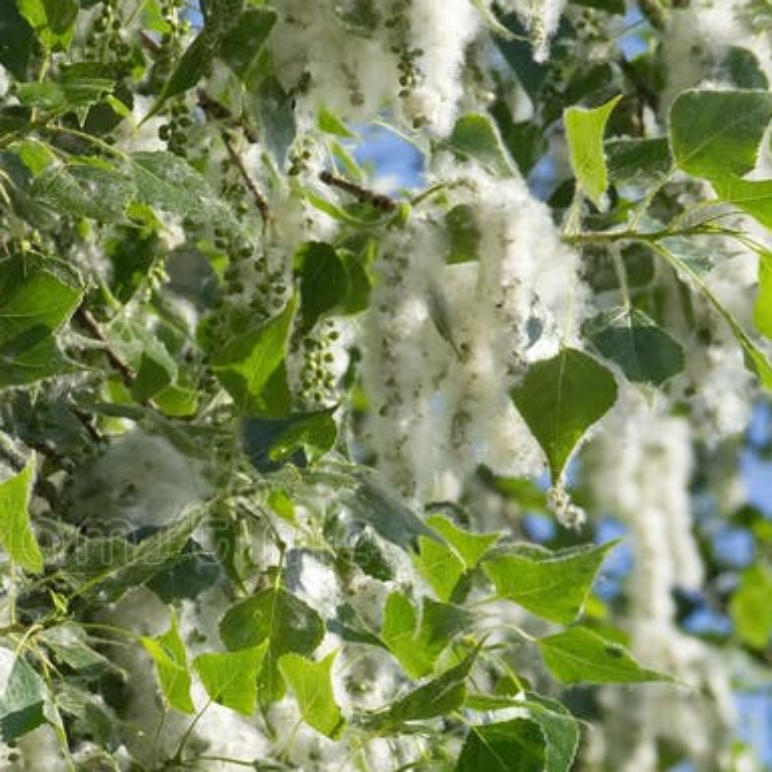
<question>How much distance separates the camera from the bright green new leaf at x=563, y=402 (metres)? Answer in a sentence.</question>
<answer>It's 1.67m away.</answer>
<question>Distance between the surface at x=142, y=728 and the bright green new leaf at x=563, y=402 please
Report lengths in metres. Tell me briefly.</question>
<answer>Roughly 0.26m in a straight line.</answer>
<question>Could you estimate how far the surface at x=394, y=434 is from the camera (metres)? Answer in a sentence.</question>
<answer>It's 1.73m away.</answer>
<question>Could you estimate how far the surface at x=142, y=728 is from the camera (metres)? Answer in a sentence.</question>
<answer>It's 1.72m away.</answer>
